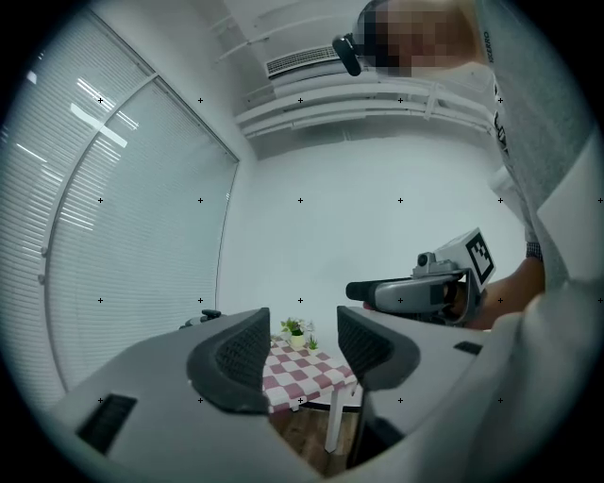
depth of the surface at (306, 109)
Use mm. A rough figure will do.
1118 millimeters.
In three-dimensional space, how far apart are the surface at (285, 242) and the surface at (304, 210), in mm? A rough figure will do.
330 millimeters.
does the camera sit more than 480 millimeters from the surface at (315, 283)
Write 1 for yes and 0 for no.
1
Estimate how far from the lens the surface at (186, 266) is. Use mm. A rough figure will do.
773 millimeters.
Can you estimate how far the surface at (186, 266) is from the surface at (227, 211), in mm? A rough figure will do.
572 millimeters.
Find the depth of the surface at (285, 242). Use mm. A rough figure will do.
1213 millimeters.
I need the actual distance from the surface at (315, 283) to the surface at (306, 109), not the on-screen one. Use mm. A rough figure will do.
1638 millimeters.
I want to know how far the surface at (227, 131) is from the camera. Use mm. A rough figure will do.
1097 millimeters.
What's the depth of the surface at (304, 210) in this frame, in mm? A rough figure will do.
1248 millimeters.
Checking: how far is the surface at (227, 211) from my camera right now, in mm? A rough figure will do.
1151 millimeters.
